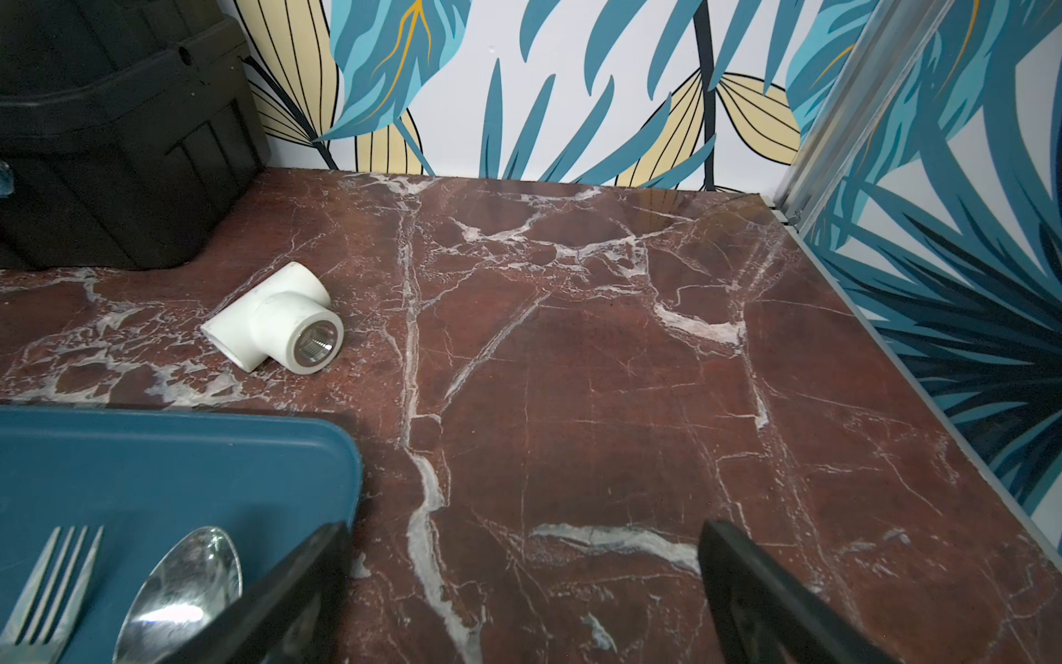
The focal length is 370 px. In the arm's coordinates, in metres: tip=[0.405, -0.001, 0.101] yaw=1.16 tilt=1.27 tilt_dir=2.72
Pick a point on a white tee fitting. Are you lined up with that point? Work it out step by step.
White tee fitting: pixel (278, 323)
Spot straight below the gripper: (513, 617)
Gap right in the image: about -0.133 m
Gap up in the image: about 0.113 m
Image right, in the arm's axes = (cos(yaw), sin(yaw)) = (cos(1.16), sin(1.16)) = (0.399, 0.917)
Image up, in the arm's axes = (-sin(yaw), cos(yaw)) = (-0.917, 0.399)
Move = gap right * image right + gap up * image up = -0.133 * (0.399, 0.917) + 0.113 * (-0.917, 0.399) = (-0.157, -0.077) m
Goal = tip + move = (0.405, -0.001) + (-0.157, -0.077) = (0.248, -0.078) m
Distance to move = sqrt((-0.157)^2 + (-0.077)^2) = 0.175 m
Lined up (within 0.02 m)? 0.175 >= 0.02, so no
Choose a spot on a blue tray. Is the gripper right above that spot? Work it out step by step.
Blue tray: pixel (152, 476)
Spot straight below the gripper: (513, 617)
Gap right in the image: about -0.174 m
Gap up in the image: about 0.047 m
Image right, in the arm's axes = (cos(yaw), sin(yaw)) = (cos(1.16), sin(1.16)) = (0.399, 0.917)
Image up, in the arm's axes = (-sin(yaw), cos(yaw)) = (-0.917, 0.399)
Move = gap right * image right + gap up * image up = -0.174 * (0.399, 0.917) + 0.047 * (-0.917, 0.399) = (-0.113, -0.141) m
Goal = tip + move = (0.405, -0.001) + (-0.113, -0.141) = (0.292, -0.142) m
Distance to move = sqrt((-0.113)^2 + (-0.141)^2) = 0.181 m
Lined up (within 0.02 m)? 0.181 >= 0.02, so no
